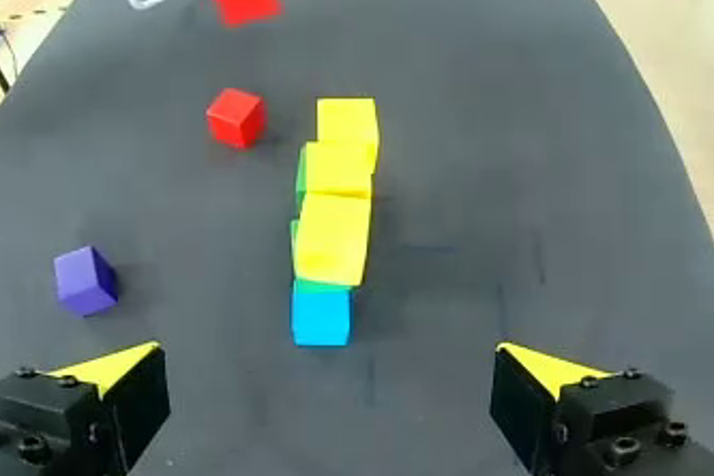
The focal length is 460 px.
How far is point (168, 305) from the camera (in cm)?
26.1
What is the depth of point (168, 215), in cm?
29.9
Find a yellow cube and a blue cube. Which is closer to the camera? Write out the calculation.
Yellow cube: at (335, 224), depth ≈ 19.7 cm
Blue cube: at (320, 305), depth ≈ 23.6 cm
Depths: 19.7 < 23.6
Closer: yellow cube
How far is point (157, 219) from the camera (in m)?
0.296
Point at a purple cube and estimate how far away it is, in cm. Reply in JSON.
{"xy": [86, 284], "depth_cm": 23.3}
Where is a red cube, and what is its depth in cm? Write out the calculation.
Pixel: (234, 112)
Edges: (208, 109), (263, 127)
Apparent size = √((263 - 208)² + (127 - 109)²) = 58 px
Actual size ≈ 4.3 cm
Depth = focal length · actual size / apparent size = 460 · 4.3 / 58 = 34.1 cm
